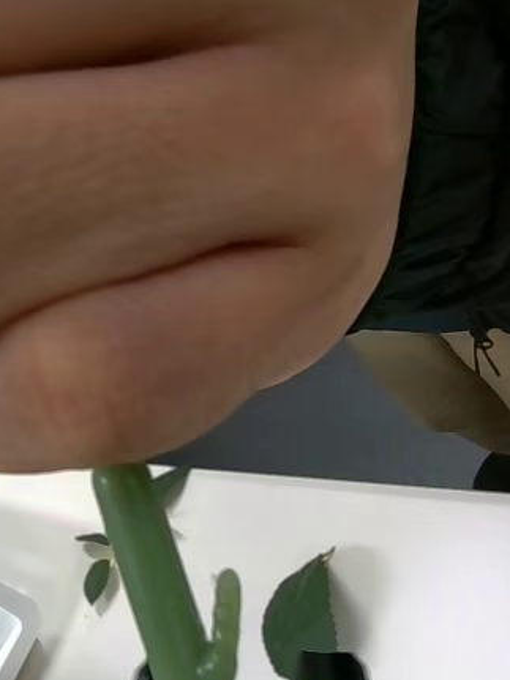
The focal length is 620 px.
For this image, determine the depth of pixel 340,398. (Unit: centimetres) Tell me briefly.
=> Looks like 161 centimetres.
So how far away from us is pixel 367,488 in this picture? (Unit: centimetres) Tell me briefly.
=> Approximately 52 centimetres.
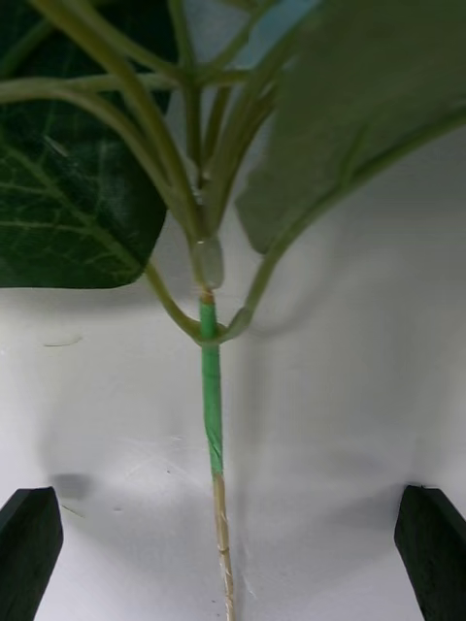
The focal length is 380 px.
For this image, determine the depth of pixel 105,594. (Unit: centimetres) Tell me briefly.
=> Looks like 12 centimetres.
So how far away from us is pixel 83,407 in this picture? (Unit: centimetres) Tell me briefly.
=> Approximately 10 centimetres.
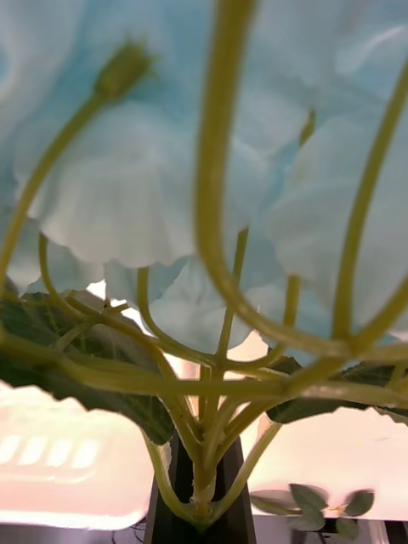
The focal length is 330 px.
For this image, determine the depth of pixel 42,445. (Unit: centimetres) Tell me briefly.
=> Looks like 31 centimetres.
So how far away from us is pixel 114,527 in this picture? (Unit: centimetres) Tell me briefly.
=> Approximately 25 centimetres.
